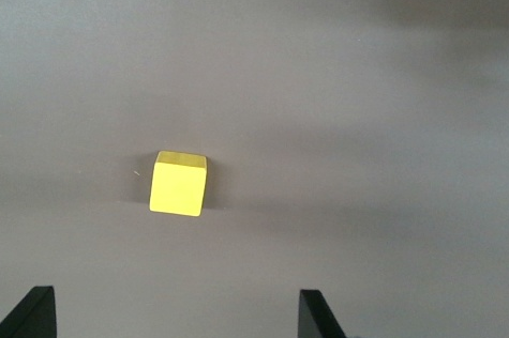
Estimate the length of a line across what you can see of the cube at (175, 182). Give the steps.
Physical size ≈ 5.3 cm
Endpoints: (151, 180), (206, 186)
Size in the image = √((206 − 151)² + (186 − 180)²) = 55 px
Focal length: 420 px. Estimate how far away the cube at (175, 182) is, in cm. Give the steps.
Depth = focal length × physical size / size in the image = 420 × 5.3 / 55 = 40.5 cm
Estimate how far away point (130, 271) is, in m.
0.470
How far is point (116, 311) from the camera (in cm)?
48.3
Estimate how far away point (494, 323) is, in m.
0.482
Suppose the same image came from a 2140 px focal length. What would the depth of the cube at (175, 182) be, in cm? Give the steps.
Depth = focal length × physical size / size in the image = 2140 × 5.3 / 55 = 206.2 cm
